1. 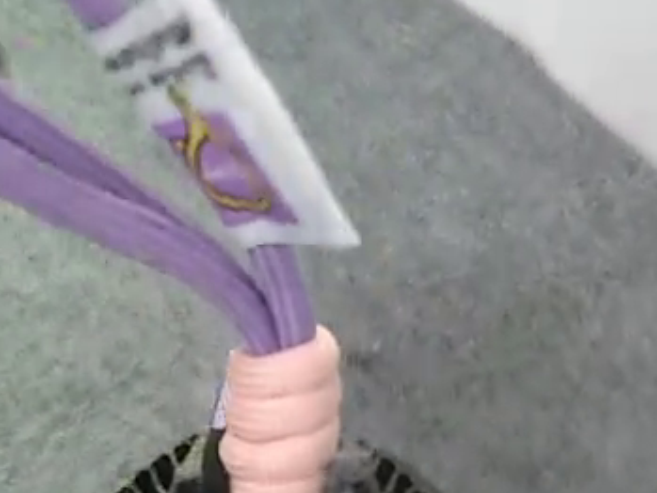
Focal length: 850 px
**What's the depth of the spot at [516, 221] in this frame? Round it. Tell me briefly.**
It's 39 cm away.

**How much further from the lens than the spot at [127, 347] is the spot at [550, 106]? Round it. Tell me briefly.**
Depth difference is 9 cm.

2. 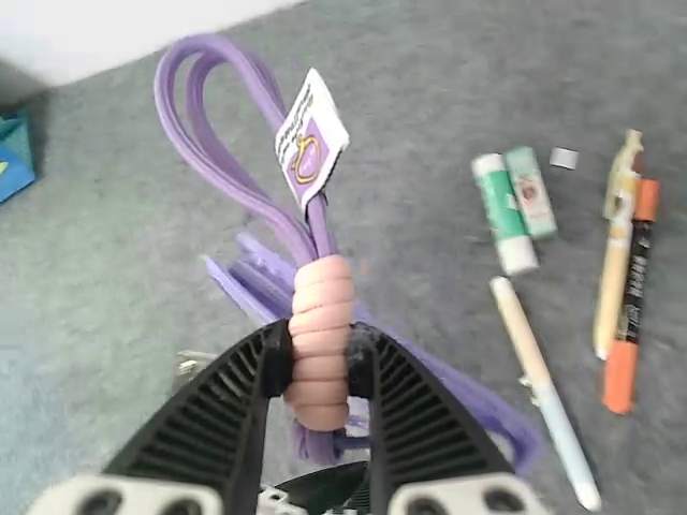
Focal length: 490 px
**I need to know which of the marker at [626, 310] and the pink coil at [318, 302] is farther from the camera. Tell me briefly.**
The marker is the farther one.

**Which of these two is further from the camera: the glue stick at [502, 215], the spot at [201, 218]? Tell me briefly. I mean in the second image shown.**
I think the spot at [201, 218].

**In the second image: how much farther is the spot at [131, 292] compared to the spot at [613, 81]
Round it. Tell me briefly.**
The spot at [131, 292] is farther by 11 cm.

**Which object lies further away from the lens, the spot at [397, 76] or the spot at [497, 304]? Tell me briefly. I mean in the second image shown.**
the spot at [397, 76]

